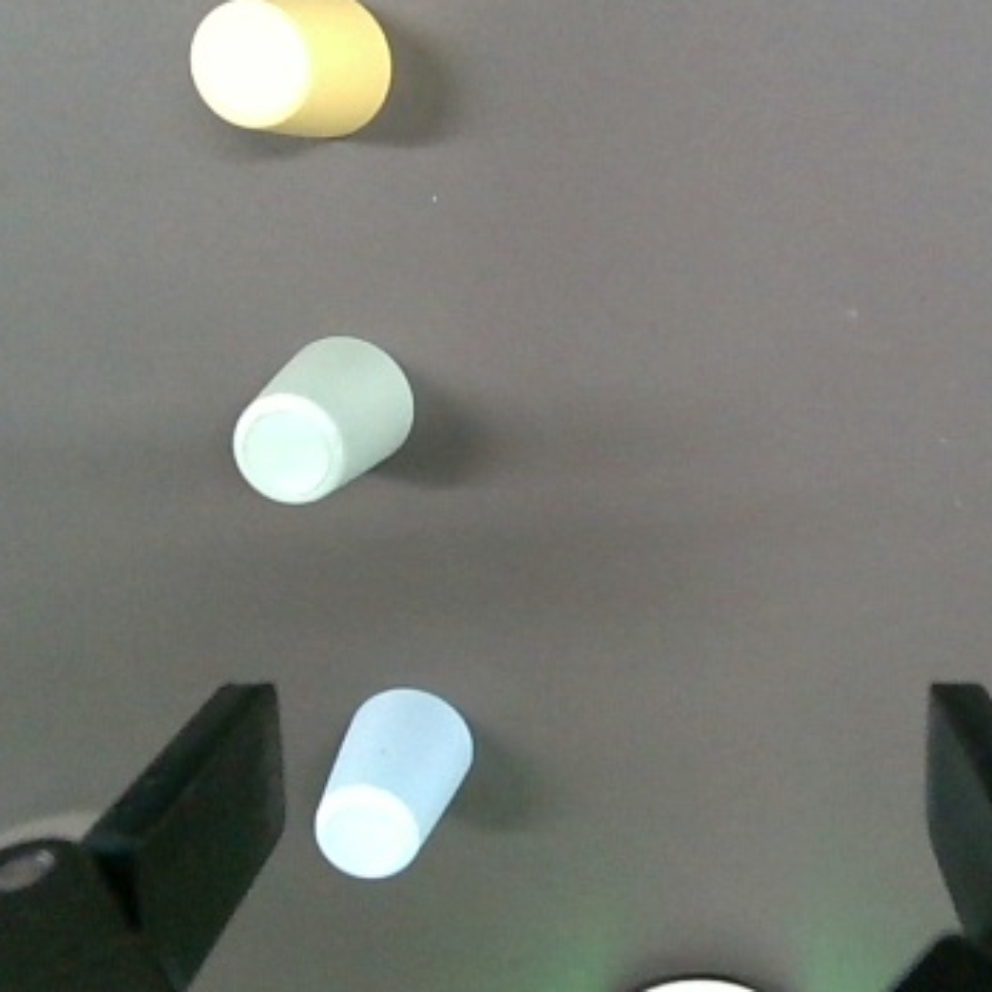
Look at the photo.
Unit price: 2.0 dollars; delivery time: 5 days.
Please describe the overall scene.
Several pale, tapered, cup-like objects stand spaced apart on a plain grey-brown surface. Dark gripper fingers are visible at the lower left and right edges, and part of a white rounded shape appears at the bottom edge.
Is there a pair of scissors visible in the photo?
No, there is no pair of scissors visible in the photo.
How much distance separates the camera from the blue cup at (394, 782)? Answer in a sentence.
It's about 0.587 meters away.
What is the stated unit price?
2.0 dollars
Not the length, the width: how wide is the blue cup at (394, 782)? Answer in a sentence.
My estimate is 0.066 meters.
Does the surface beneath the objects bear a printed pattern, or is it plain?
The surface is plain, with only a few tiny light specks on it.
